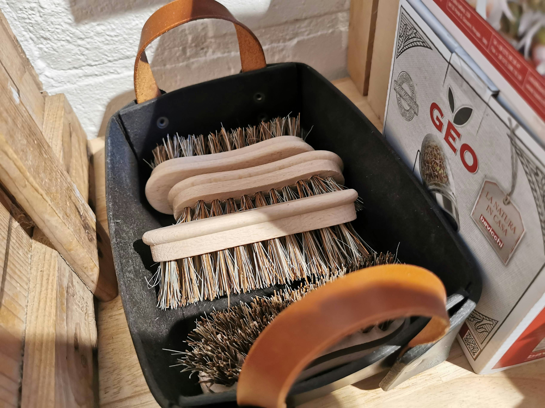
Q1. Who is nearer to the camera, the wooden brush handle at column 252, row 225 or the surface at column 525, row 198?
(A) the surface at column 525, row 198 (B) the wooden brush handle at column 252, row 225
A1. A

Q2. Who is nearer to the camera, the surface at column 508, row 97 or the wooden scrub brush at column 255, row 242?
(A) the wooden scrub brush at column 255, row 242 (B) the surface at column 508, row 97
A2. B

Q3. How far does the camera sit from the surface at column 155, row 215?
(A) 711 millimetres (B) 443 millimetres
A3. B

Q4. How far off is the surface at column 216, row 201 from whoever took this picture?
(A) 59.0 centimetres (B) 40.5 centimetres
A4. B

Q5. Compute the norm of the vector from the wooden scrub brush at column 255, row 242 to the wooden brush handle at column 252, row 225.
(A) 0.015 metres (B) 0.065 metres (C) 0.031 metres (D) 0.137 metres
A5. A

